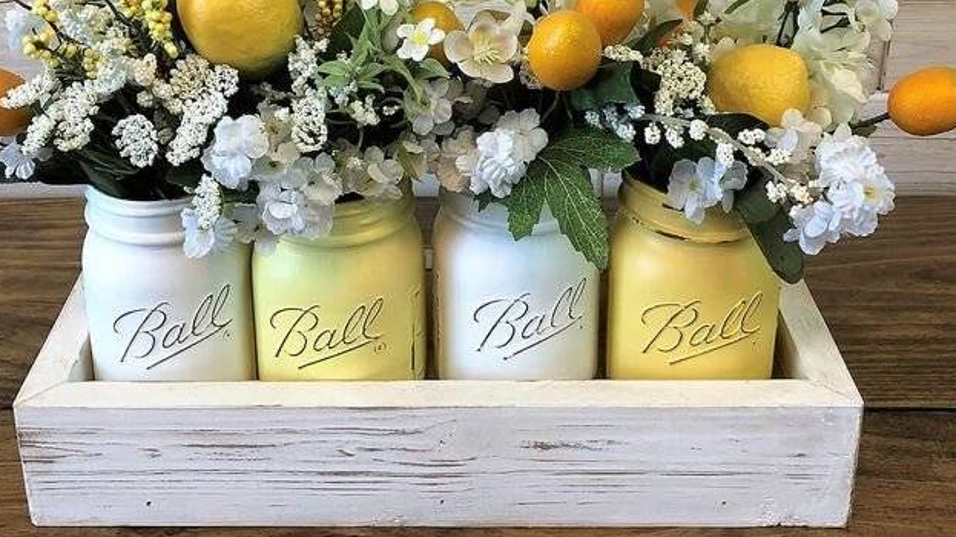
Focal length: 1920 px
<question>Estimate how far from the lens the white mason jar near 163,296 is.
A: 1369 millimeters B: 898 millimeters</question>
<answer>B</answer>
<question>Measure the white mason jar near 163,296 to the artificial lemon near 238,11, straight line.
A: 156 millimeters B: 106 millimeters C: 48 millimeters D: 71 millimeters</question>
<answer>A</answer>
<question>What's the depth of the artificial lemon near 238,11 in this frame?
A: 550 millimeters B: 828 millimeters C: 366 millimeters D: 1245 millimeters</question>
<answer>B</answer>
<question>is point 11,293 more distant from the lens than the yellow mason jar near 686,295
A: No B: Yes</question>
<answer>B</answer>
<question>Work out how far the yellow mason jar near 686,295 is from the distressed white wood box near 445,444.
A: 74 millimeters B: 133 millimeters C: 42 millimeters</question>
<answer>B</answer>
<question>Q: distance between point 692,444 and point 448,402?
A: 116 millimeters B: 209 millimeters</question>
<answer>A</answer>
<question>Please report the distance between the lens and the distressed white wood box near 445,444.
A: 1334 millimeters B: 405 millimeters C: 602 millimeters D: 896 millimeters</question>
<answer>D</answer>
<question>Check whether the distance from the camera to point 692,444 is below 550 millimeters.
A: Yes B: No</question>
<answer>B</answer>
